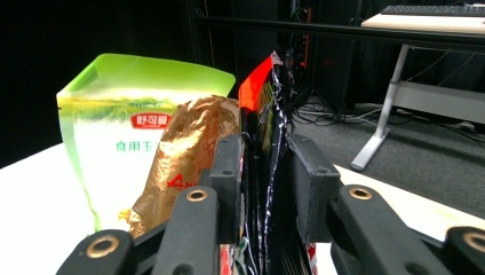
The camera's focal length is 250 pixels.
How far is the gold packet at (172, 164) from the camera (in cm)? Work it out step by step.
Actual size ~ 12.8 cm
Edges: (128, 219), (225, 98)
Size in pixels = sqrt((225 - 128)**2 + (219 - 98)**2) = 155 px
Distance = focal length * actual size / size in pixels = 250 * 12.8 / 155 = 20.6 cm
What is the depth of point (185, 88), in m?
0.248
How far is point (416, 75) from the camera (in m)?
1.504
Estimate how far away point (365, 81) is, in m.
1.842
